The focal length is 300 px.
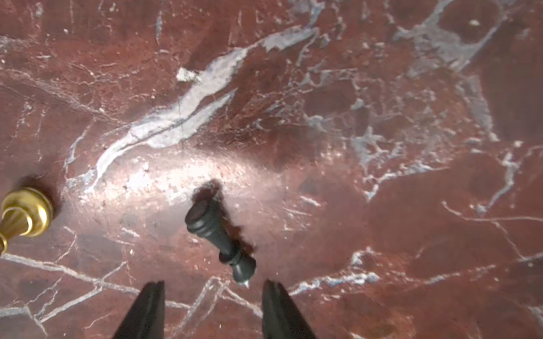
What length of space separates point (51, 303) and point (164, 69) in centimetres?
15.3

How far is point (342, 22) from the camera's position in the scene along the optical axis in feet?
0.399

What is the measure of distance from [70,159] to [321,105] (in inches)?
4.82

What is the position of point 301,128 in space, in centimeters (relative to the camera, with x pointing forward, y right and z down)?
(13.8, 1.2, -1.8)

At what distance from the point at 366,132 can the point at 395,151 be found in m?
0.016

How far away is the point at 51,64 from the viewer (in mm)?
114

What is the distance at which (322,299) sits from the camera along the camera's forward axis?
0.180 metres

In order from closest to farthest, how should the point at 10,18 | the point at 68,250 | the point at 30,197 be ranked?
1. the point at 10,18
2. the point at 30,197
3. the point at 68,250

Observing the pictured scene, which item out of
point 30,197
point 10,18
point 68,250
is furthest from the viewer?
point 68,250

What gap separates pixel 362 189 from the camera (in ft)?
0.506

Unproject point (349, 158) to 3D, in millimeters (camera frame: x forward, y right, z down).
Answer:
(147, 34, -6)

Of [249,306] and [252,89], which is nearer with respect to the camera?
[252,89]

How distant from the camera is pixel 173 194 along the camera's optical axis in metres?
0.146

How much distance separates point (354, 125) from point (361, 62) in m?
0.026

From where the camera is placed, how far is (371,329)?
0.628 ft

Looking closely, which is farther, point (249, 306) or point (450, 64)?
point (249, 306)

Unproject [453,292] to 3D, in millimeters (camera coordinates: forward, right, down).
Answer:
(183, 89, 56)

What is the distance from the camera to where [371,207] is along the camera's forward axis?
0.159 m

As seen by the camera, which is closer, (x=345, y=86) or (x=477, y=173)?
(x=345, y=86)

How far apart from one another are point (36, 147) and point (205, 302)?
4.72 inches

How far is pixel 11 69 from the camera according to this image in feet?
0.368

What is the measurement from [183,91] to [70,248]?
0.352 feet

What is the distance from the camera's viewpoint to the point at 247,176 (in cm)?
14.6
